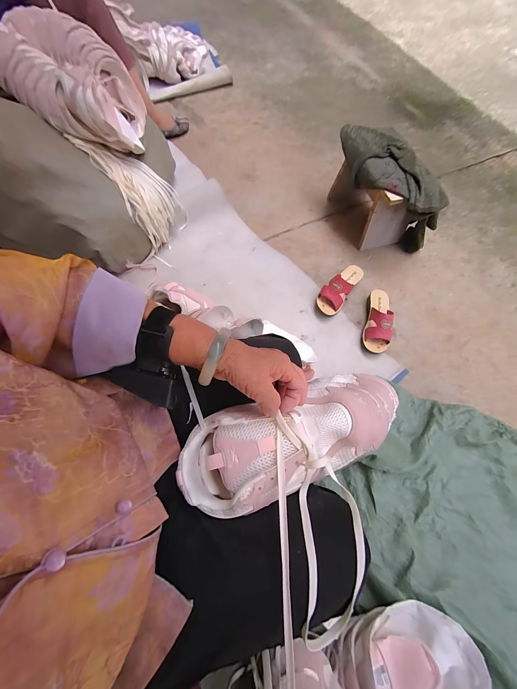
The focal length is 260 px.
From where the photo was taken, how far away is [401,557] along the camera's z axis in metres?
0.61

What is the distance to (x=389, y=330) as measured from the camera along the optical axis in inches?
30.85

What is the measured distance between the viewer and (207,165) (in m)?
1.18

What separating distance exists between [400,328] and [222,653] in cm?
86.9

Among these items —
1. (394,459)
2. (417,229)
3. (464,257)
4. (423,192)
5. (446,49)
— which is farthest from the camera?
(446,49)

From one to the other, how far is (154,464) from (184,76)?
5.982 ft

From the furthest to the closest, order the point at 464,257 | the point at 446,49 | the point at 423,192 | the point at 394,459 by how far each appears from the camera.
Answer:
the point at 446,49, the point at 464,257, the point at 423,192, the point at 394,459

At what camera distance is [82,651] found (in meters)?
0.18

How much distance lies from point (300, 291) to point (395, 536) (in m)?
0.72

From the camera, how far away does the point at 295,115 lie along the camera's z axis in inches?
50.72

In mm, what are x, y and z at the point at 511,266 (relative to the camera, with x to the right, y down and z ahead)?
(951, -292, 979)

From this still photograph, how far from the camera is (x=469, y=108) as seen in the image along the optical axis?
1363 millimetres

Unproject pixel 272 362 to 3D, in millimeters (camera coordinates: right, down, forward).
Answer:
(15, 19, 277)

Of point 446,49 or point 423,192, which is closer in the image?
point 423,192

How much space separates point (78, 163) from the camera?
741 millimetres

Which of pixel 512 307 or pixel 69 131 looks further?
pixel 512 307

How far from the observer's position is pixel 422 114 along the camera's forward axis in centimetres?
133.0

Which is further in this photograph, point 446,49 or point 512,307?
point 446,49

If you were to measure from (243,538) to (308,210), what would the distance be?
3.557 feet

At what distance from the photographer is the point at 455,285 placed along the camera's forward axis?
0.94 metres

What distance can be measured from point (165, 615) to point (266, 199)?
1.16 m

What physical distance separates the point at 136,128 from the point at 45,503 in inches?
45.76

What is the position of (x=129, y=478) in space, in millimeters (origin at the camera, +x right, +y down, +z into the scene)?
(-106, 110, 214)
